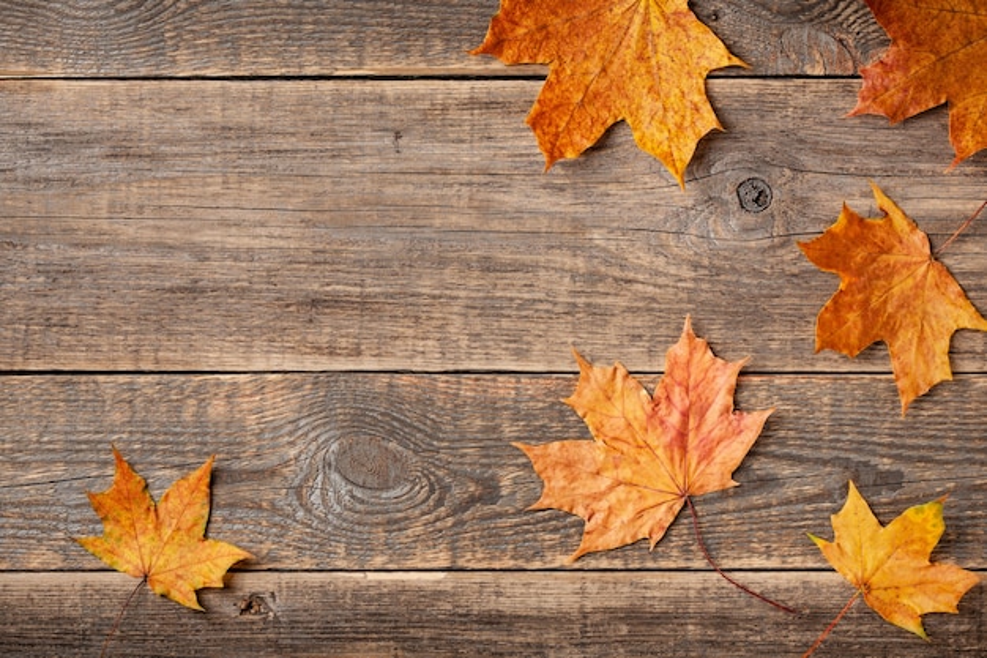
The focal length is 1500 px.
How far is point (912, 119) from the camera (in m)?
0.727
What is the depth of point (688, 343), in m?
0.722
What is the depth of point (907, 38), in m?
0.692
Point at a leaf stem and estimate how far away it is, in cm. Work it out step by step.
Position in the image: (721, 572)
Edges: (686, 496), (789, 613)
Apparent size = √((789 − 686)² + (613 − 496)²) = 156 px
True size ≈ 7.5 cm
Depth = focal length × true size / apparent size = 1500 × 7.5 / 156 = 72.1 cm
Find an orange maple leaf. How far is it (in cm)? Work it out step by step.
Position in the image: (645, 445)
Edges: (535, 508), (743, 363)
Apparent size = √((743 − 535)² + (508 − 363)²) = 254 px
True size ≈ 12.1 cm
Depth = focal length × true size / apparent size = 1500 × 12.1 / 254 = 71.5 cm
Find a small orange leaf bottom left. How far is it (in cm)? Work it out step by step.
Position in the image: (161, 534)
Edges: (90, 493), (221, 576)
Apparent size = √((221 − 90)² + (576 − 493)²) = 155 px
True size ≈ 7.5 cm
Depth = focal length × true size / apparent size = 1500 × 7.5 / 155 = 72.6 cm
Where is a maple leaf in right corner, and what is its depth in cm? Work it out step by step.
Position in the image: (896, 562)
Edges: (833, 515), (956, 608)
Apparent size = √((956 − 833)² + (608 − 515)²) = 154 px
True size ≈ 7.3 cm
Depth = focal length × true size / apparent size = 1500 × 7.3 / 154 = 71.1 cm
